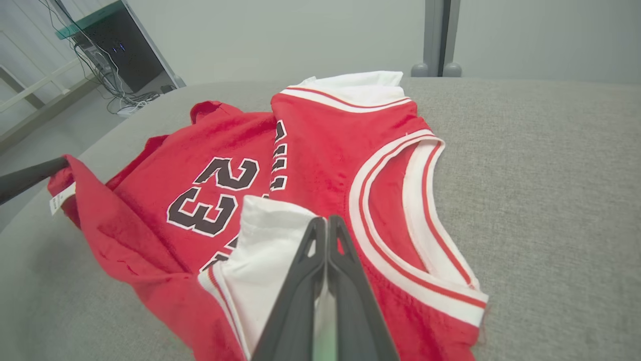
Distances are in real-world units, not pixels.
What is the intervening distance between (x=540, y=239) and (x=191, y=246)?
0.259m

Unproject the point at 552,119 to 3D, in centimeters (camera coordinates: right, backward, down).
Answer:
(21.3, -21.5, -7.3)

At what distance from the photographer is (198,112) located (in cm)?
34.1

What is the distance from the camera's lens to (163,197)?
0.855 ft

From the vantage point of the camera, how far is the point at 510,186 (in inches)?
7.03

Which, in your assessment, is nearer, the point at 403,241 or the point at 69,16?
the point at 403,241

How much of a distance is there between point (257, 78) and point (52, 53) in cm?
229.4

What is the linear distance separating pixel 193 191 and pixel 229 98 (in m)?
0.242

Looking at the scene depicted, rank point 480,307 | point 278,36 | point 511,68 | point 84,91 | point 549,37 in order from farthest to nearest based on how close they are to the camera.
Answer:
point 84,91
point 278,36
point 511,68
point 549,37
point 480,307

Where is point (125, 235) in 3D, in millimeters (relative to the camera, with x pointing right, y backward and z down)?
(-158, -198, 30)

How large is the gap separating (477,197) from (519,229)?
3.3 centimetres

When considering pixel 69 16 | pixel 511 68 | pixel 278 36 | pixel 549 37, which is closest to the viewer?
pixel 549 37

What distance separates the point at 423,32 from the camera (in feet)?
1.777

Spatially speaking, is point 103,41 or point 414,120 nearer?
point 414,120

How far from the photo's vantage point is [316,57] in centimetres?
69.8

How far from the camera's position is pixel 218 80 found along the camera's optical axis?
94.2 cm

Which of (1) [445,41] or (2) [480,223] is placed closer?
(2) [480,223]

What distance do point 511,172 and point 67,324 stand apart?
0.405 m

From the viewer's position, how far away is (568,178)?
6.78 inches

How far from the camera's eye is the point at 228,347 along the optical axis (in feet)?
0.429

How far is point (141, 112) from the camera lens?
0.525 m

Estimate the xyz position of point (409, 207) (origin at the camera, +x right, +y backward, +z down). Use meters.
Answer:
(0.067, -0.182, 0.006)

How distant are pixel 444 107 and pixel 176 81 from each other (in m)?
1.132
